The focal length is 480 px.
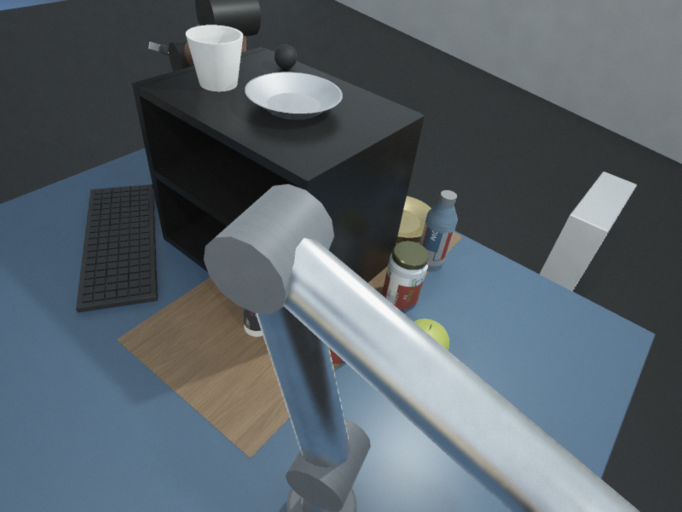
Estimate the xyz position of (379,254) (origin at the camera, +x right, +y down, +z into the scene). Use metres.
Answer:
(0.074, -0.002, 0.914)

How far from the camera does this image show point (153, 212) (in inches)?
40.10

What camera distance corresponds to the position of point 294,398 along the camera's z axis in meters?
0.417

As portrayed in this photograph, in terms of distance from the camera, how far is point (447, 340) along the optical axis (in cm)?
77.7

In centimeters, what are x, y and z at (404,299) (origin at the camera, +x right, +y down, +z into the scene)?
(11.6, 7.8, 86.8)

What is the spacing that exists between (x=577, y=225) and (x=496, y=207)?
0.892m

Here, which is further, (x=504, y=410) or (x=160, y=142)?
(x=160, y=142)

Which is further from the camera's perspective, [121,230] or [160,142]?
[121,230]

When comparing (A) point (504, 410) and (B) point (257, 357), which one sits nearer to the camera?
(A) point (504, 410)

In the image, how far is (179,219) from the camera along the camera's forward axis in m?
0.964

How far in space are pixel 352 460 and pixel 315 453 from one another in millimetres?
52

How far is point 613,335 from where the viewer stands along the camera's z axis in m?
0.895

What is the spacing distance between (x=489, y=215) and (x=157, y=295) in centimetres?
199.7

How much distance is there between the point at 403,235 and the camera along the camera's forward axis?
1.037m

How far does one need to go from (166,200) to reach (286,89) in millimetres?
325

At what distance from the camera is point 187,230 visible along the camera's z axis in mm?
980

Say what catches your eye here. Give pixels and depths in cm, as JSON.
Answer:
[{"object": "plate", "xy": [293, 95], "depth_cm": 77.4}, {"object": "keyboard", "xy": [118, 249], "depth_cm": 92.3}, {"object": "cup", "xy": [216, 57], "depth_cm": 72.3}, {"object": "bottle", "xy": [439, 229], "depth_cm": 90.8}]

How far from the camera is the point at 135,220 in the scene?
0.987 meters
